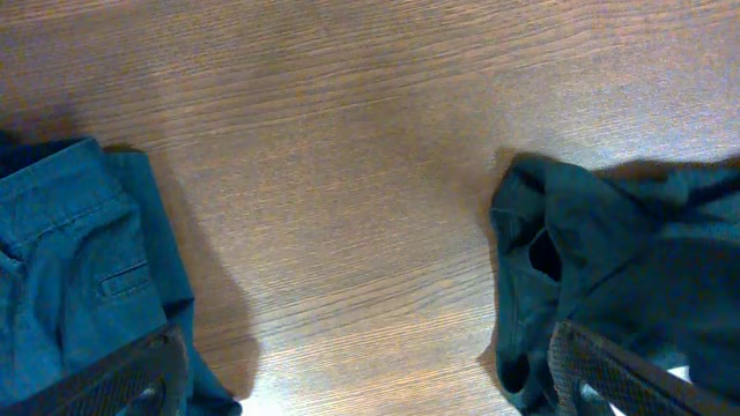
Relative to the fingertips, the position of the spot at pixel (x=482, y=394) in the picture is lower.
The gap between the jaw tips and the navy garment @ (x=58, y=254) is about 23.4 cm.
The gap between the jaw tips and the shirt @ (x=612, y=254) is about 28.5 cm.
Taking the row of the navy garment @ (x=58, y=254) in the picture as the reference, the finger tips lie below it.
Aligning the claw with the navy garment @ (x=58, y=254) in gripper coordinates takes 19.3 cm left and 5.4 cm down.
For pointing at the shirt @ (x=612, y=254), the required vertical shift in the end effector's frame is down.
